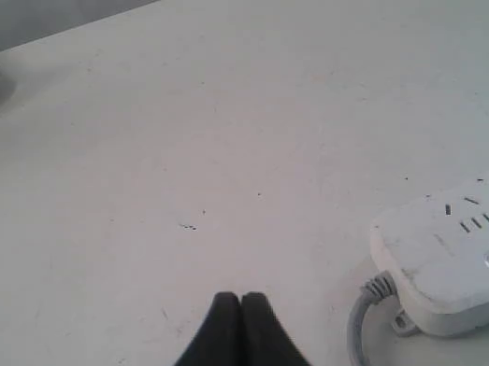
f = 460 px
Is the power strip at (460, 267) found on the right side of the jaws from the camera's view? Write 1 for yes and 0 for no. 1
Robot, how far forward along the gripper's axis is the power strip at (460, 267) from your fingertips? 7.9 cm
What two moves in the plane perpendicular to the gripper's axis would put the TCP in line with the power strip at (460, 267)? 9.7 cm to the right, 2.5 cm down
